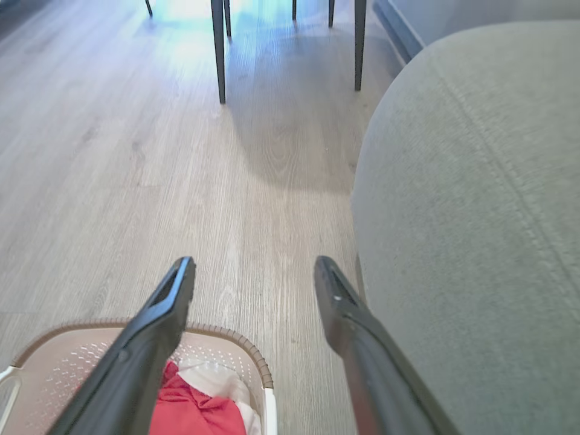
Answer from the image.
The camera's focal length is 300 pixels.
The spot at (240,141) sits 74 cm from the camera.
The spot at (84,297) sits 49 cm from the camera.
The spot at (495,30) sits 29 cm from the camera.
